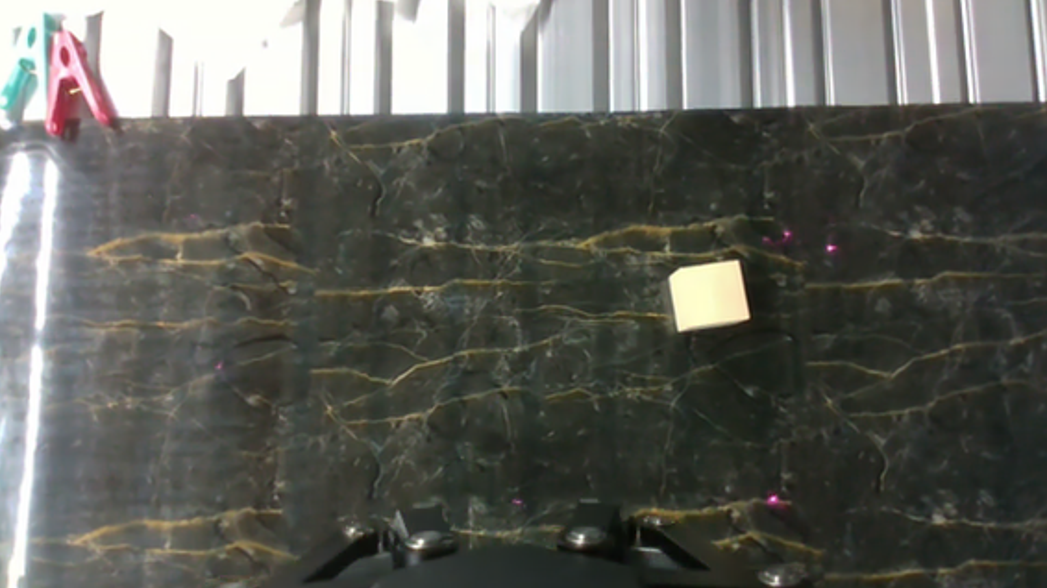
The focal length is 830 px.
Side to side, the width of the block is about 0.04 m.
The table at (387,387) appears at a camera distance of 0.43 m.
